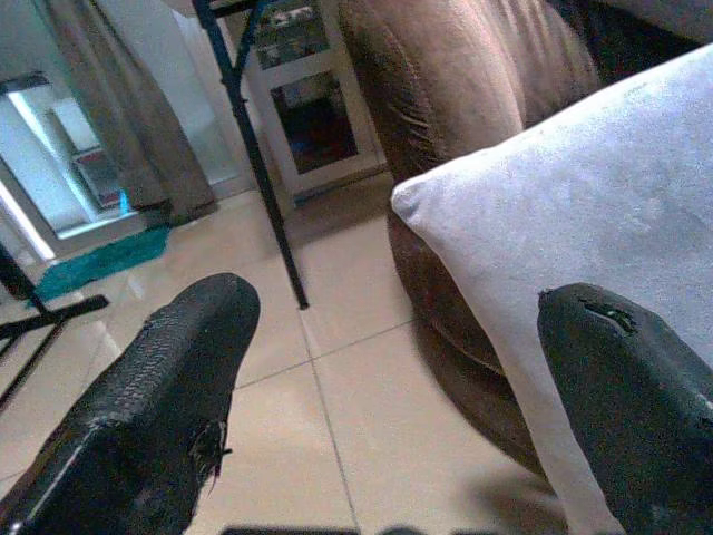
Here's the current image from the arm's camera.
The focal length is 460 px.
depth to the surface at (593, 353):
8.0 cm
distance between the surface at (640, 338) and the surface at (226, 389):
7.0 cm
farther one between the surface at (393, 110) and the surface at (226, 389):
the surface at (393, 110)
the surface at (269, 383) behind the surface at (640, 338) (depth):
87.6 cm
camera range to the surface at (517, 187):
26.5 cm
the surface at (471, 292) depth value:
29.1 cm
